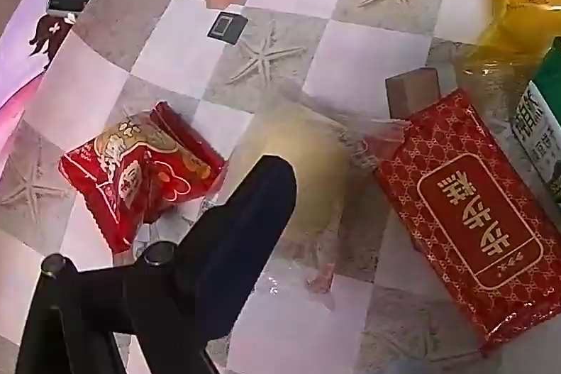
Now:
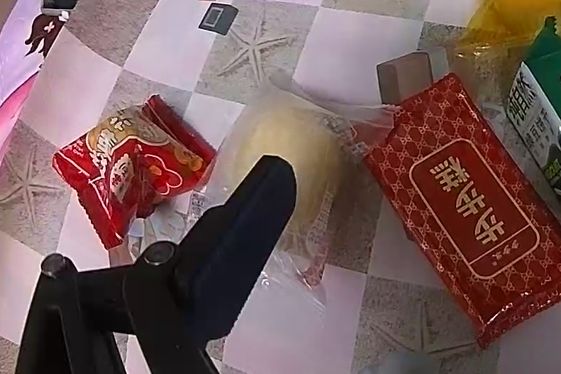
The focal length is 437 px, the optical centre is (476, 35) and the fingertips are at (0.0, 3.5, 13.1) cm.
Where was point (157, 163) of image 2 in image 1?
[165, 170]
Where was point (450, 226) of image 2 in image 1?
[456, 237]
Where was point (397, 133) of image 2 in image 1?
[406, 147]
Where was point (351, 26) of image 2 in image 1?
[360, 40]
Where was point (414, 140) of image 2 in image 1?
[422, 154]
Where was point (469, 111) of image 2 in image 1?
[476, 126]
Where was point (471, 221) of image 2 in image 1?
[477, 233]
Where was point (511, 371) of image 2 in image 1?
out of view
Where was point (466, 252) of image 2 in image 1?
[471, 263]
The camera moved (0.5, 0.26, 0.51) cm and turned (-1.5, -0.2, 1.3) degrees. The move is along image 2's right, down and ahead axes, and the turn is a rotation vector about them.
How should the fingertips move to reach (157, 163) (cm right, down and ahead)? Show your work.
In image 1: (165, 170)
Lens distortion: too large to triangulate
Depth ≈ 15.4 cm
Right of the camera ≈ -14.6 cm
Down from the camera ≈ 5.9 cm
Offset = (right, down, depth) - fingertips = (-14.6, 5.9, 15.4) - (0.0, 3.5, 13.1) = (-14.6, 2.4, 2.3) cm
Would the fingertips close on that exact spot? no
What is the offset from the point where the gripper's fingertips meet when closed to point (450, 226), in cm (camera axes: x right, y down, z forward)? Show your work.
In image 1: (456, 237)
Lens distortion: too large to triangulate
Depth ≈ 17.0 cm
Right of the camera ≈ -1.1 cm
Down from the camera ≈ 7.9 cm
Offset = (right, down, depth) - fingertips = (-1.1, 7.9, 17.0) - (0.0, 3.5, 13.1) = (-1.1, 4.4, 3.9) cm
Would the fingertips close on that exact spot? no
